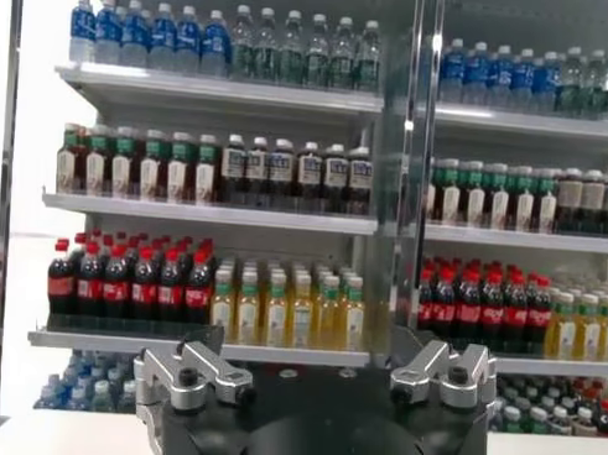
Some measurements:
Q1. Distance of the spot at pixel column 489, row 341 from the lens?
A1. Around 117.3 centimetres.

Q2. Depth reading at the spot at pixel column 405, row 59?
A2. Around 104.1 centimetres.

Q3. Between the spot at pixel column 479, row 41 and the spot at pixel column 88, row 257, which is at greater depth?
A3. The spot at pixel column 479, row 41.

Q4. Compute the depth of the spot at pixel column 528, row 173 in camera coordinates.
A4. Around 122.1 centimetres.

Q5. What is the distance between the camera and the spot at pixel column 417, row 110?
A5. Around 102.6 centimetres.

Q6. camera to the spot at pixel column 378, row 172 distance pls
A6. Around 114.3 centimetres.

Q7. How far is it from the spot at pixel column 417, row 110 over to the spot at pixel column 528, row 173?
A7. Around 44.1 centimetres.

